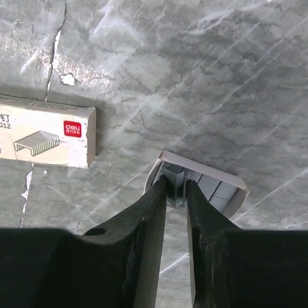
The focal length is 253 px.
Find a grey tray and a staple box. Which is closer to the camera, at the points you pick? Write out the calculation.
Grey tray: at (214, 186), depth ≈ 16.0 cm
Staple box: at (36, 138), depth ≈ 12.5 cm
Depths: 12.5 < 16.0
Closer to the camera: staple box
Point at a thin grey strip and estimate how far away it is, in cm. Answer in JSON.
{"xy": [174, 176], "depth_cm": 14.7}
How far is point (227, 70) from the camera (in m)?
0.13
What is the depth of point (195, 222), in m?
0.08
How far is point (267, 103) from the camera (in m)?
0.14
